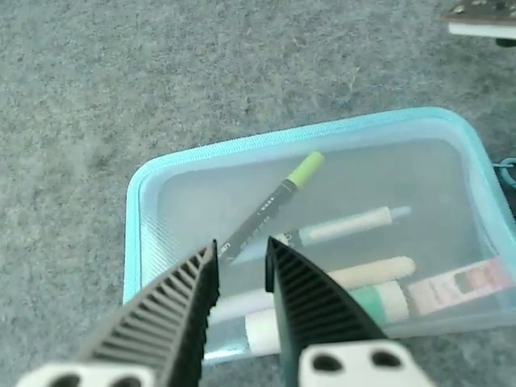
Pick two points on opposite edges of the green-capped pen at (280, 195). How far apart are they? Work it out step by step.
Real span ≈ 6.7 cm
Endpoints: (225, 255), (320, 153)
Span in pixels = √((320 − 225)² + (255 − 153)²) = 139 px
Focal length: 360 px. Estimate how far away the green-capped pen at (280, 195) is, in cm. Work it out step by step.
Distance = focal length × real span ÷ span in pixels = 360 × 6.7 ÷ 139 = 17.4 cm
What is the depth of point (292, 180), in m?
0.175
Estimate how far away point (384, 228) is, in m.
0.165
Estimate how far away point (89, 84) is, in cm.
25.0
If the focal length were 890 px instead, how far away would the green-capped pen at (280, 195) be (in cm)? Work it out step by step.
Distance = focal length × real span ÷ span in pixels = 890 × 6.7 ÷ 139 = 42.9 cm
